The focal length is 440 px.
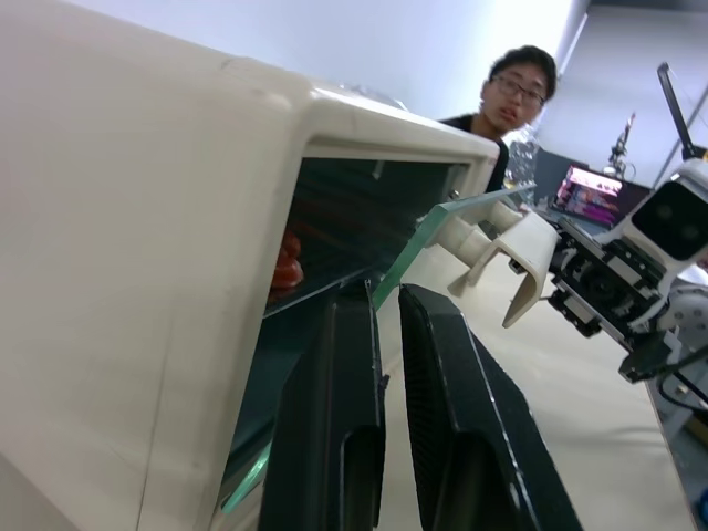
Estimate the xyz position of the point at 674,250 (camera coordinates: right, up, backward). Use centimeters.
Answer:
(19.1, 1.0, -25.6)

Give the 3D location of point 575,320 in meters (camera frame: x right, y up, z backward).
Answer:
(0.148, -0.035, -0.288)

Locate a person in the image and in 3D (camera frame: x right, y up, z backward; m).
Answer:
(509, 93), at (0.355, 0.396, -0.985)

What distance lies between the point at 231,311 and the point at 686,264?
0.272 metres

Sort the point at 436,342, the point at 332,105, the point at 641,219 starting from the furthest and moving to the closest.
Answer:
the point at 641,219, the point at 332,105, the point at 436,342

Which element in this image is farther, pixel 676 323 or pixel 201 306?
pixel 676 323

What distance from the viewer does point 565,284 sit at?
288 mm

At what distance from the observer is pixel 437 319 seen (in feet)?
0.251

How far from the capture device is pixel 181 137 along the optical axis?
0.318 ft

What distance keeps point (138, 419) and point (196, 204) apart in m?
0.070

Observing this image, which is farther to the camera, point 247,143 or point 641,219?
point 641,219

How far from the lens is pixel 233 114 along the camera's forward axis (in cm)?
9.1

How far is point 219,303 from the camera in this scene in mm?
102

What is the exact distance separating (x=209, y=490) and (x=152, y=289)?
0.062m

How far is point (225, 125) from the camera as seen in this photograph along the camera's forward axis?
0.092m

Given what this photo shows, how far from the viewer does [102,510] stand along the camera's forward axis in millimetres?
150

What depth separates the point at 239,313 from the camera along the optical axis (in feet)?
0.331

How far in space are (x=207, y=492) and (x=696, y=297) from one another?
31.8 cm
